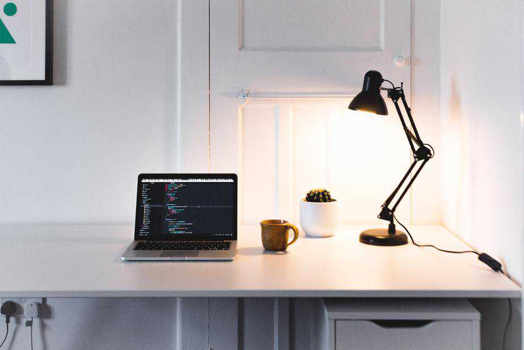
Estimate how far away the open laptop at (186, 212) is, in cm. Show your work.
Edges: (134, 218), (237, 218)
Real size: about 31.7 cm
Size in the image = 237 - 134 = 103 px
Focal length: about 460 px
Distance = focal length * real size / size in the image = 460 * 31.7 / 103 = 141.6 cm
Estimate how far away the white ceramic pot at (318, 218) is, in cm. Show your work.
Edges: (299, 219), (338, 219)
Real size: about 12.2 cm
Size in the image = 338 - 299 = 39 px
Distance = focal length * real size / size in the image = 460 * 12.2 / 39 = 143.9 cm
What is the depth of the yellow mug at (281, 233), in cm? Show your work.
Edges: (260, 234), (298, 234)
Real size: about 10.7 cm
Size in the image = 298 - 260 = 38 px
Distance = focal length * real size / size in the image = 460 * 10.7 / 38 = 129.5 cm
